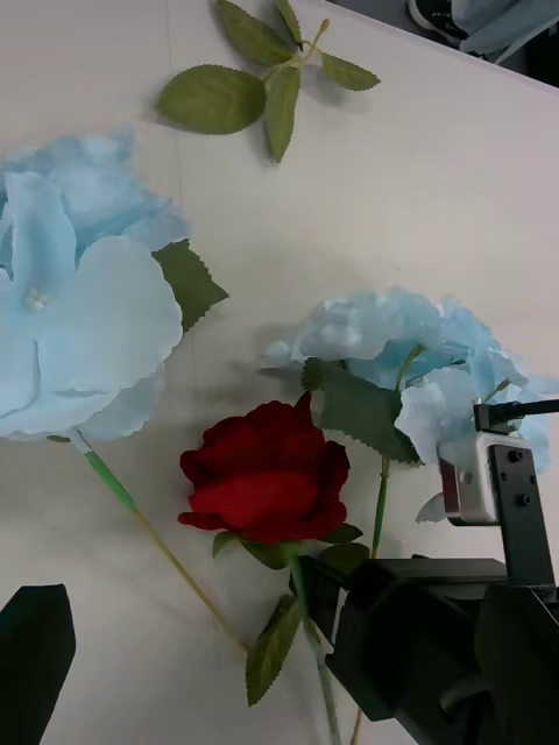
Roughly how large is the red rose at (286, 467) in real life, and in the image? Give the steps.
Physical size ≈ 9.1 cm
Edges: (180, 464), (347, 470)
Size in pixels = √((347 − 180)² + (470 − 464)²) = 167 px
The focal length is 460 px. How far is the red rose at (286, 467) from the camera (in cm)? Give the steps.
Distance = focal length × physical size ÷ size in pixels = 460 × 9.1 ÷ 167 = 25.1 cm
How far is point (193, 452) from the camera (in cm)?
25.0
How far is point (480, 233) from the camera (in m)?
0.38
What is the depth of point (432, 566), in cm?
23.4
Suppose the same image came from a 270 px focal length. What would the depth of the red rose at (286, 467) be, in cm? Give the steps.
Distance = focal length × physical size ÷ size in pixels = 270 × 9.1 ÷ 167 = 14.7 cm
